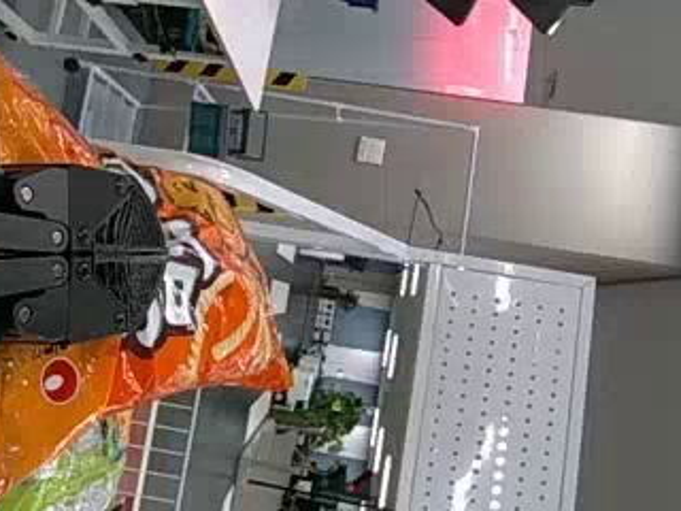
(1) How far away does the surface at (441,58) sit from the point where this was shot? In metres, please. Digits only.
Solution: 2.36
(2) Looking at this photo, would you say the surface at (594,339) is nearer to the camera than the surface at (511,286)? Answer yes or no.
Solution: no
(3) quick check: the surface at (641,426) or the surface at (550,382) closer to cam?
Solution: surface at (550,382)
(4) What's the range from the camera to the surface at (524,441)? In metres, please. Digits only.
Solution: 0.53
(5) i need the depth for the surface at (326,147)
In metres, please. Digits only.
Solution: 2.27
